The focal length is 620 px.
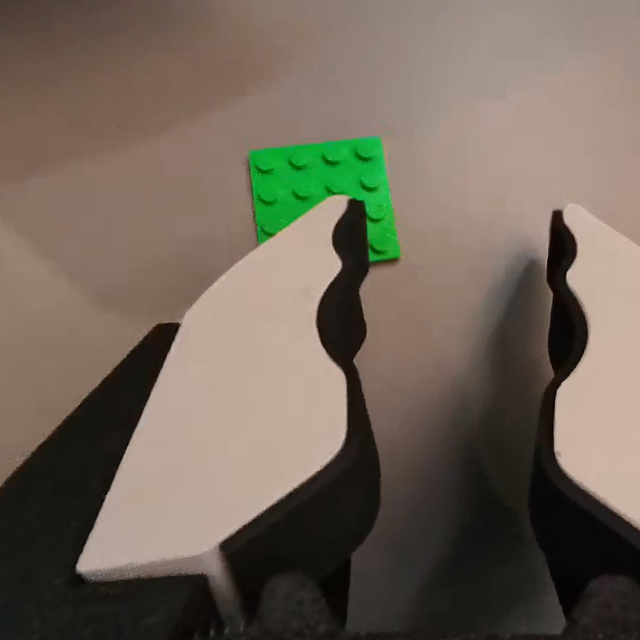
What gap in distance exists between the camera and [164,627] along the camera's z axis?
6.4 centimetres

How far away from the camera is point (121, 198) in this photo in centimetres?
15.9

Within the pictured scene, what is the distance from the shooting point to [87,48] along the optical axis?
0.167 metres

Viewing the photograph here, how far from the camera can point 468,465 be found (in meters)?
0.140

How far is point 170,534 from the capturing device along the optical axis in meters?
0.072

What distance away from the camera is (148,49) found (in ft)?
0.544

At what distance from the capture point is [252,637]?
5.8cm

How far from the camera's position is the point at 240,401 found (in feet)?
0.278

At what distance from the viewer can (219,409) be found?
0.276 ft
